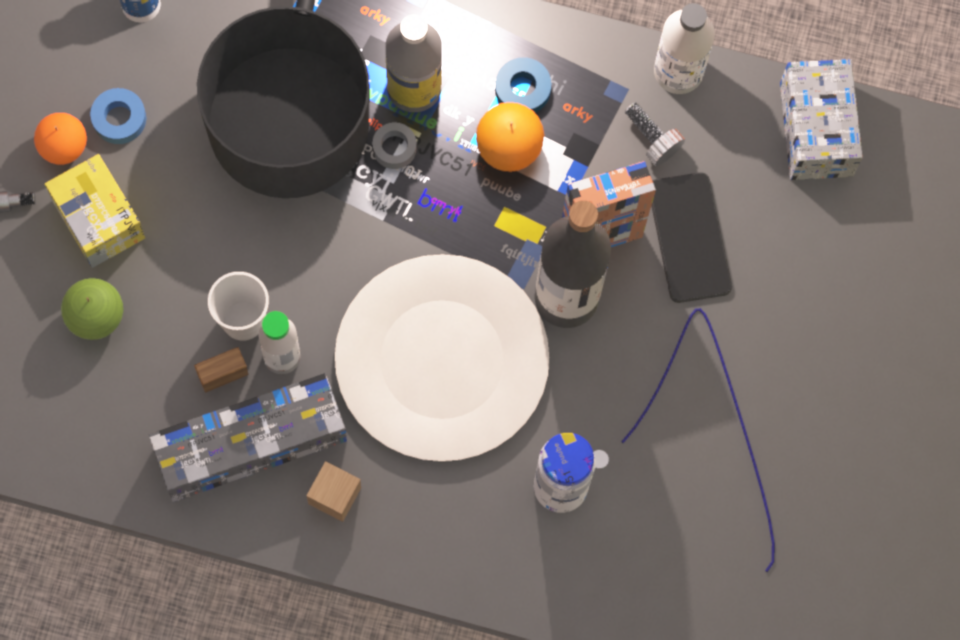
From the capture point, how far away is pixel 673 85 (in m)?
2.884

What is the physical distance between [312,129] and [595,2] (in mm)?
1068

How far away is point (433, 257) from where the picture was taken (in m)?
2.822

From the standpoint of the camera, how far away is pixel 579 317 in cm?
278.4

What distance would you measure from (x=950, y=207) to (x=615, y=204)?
44.9 centimetres

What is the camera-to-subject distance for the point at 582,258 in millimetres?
2613

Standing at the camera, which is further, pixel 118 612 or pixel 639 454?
pixel 118 612

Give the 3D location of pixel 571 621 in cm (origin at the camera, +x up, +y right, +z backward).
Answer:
(-34.1, 10.4, -272.0)

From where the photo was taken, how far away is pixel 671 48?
279.6 centimetres

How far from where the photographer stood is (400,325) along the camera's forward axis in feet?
9.220

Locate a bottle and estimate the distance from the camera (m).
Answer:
(684,49), 2.789 m

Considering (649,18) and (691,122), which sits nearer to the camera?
(691,122)

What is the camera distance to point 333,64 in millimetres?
2902

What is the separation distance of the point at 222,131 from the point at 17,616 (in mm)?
1005

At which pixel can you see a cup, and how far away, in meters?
(239,304), 2.813 meters

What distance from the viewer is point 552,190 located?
2867 mm

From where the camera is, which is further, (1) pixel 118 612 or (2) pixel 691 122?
(1) pixel 118 612

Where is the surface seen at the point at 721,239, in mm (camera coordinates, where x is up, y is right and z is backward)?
(95, 286, -2846)

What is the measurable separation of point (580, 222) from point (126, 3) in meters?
0.681
